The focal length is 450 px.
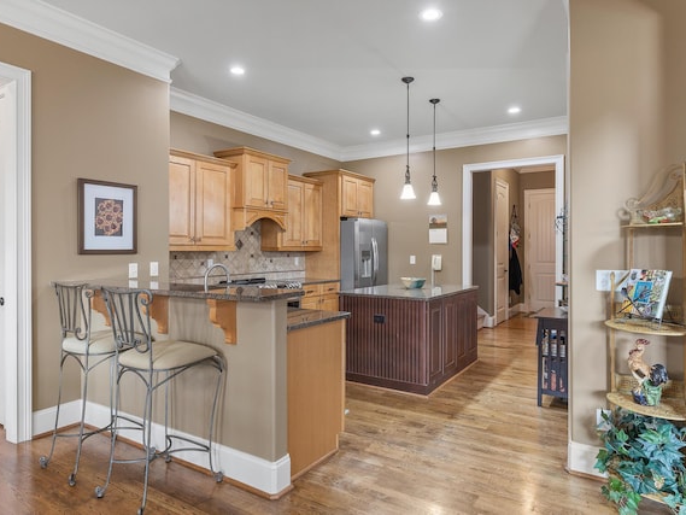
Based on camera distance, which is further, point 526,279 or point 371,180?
point 526,279

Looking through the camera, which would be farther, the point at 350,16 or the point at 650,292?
the point at 350,16

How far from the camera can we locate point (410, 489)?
2.36 m

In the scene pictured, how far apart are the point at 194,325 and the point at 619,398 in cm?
232

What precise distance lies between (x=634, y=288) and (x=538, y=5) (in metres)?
1.94

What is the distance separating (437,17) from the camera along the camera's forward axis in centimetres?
309

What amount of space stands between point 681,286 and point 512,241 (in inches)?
265

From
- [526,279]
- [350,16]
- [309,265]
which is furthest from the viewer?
[526,279]

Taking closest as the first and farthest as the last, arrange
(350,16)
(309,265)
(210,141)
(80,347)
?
1. (80,347)
2. (350,16)
3. (210,141)
4. (309,265)

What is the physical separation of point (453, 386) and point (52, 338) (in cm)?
328

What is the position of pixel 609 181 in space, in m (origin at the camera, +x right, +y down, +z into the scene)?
(1.45, -0.41, 2.41)

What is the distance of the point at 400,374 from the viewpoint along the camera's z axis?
3974mm

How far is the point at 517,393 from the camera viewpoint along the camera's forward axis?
3942mm

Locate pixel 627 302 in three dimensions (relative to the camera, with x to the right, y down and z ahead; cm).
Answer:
(146, 23, 227)

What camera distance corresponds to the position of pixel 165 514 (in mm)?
2128

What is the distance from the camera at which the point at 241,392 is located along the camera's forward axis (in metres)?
2.41

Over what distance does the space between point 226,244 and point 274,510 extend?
313 cm

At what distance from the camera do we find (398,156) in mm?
6689

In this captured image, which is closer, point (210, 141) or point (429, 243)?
point (210, 141)

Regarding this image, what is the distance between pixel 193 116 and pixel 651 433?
4740mm

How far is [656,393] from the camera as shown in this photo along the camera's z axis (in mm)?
2118

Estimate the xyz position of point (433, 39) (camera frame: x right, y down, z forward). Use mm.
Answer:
(695, -1673, 3412)

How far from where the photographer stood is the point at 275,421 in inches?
90.1
